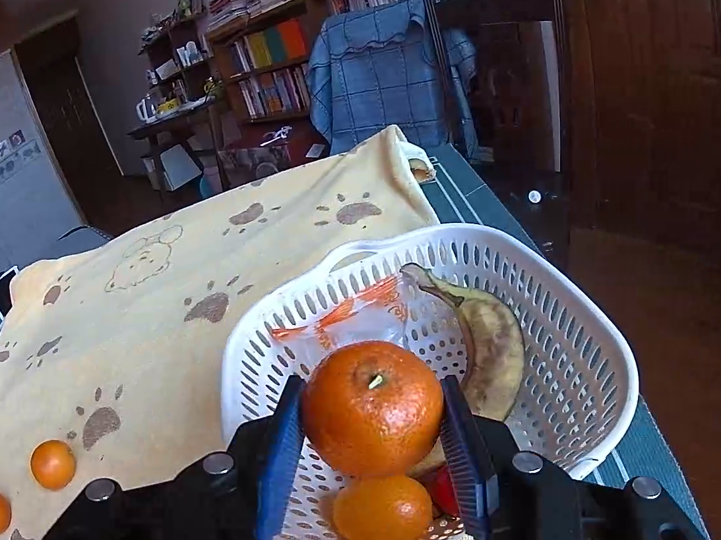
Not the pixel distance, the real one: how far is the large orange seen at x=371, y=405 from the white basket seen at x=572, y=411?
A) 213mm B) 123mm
B) 123mm

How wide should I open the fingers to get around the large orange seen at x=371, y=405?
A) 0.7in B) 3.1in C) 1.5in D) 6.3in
C) 1.5in

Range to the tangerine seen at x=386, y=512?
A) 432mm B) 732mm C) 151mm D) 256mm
C) 151mm

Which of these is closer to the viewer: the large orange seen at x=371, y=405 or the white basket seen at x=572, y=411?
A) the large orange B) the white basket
A) the large orange

